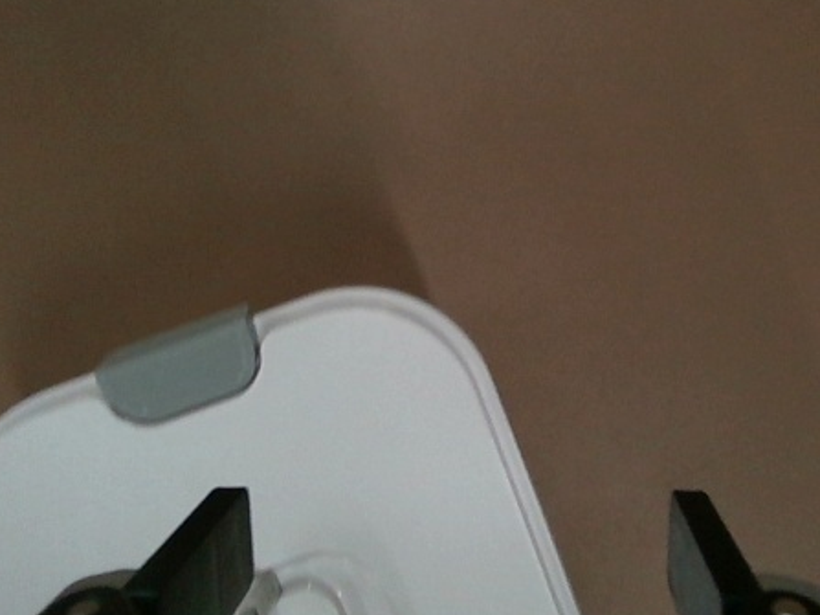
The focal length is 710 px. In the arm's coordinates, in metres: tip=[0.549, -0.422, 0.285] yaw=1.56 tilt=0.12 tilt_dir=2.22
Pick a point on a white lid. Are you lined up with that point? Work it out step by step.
White lid: at (371, 445)
Spot straight below the gripper: (451, 404)
Gap right in the picture ≈ -0.033 m
Gap up in the picture ≈ -0.016 m
Picture right, in the arm's axes = (cos(yaw), sin(yaw)) = (cos(1.56), sin(1.56)) = (0.011, 1.000)
Picture up, in the arm's axes = (-sin(yaw), cos(yaw)) = (-1.000, 0.011)
Move = gap right × picture right + gap up × picture up = -0.033 × (0.011, 1.000) + (-0.016) × (-1.000, 0.011) = (0.016, -0.033) m
Target = tip + move = (0.549, -0.422) + (0.016, -0.033) = (0.565, -0.455) m
Length of the move = √(0.016² + (-0.033)²) = 0.037 m
Lined up (within 0.02 m)? 0.037 ≥ 0.02, so no
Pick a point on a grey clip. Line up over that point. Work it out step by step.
Grey clip: at (195, 366)
Spot straight below the gripper: (451, 404)
Gap right in the picture ≈ -0.102 m
Gap up in the picture ≈ 0.019 m
Picture right, in the arm's axes = (cos(yaw), sin(yaw)) = (cos(1.56), sin(1.56)) = (0.011, 1.000)
Picture up, in the arm's axes = (-sin(yaw), cos(yaw)) = (-1.000, 0.011)
Move = gap right × picture right + gap up × picture up = -0.102 × (0.011, 1.000) + 0.019 × (-1.000, 0.011) = (-0.020, -0.102) m
Target = tip + move = (0.549, -0.422) + (-0.020, -0.102) = (0.529, -0.524) m
Length of the move = √((-0.020)² + (-0.102)²) = 0.104 m
Lined up before the move (within 0.02 m)? 0.104 ≥ 0.02, so no
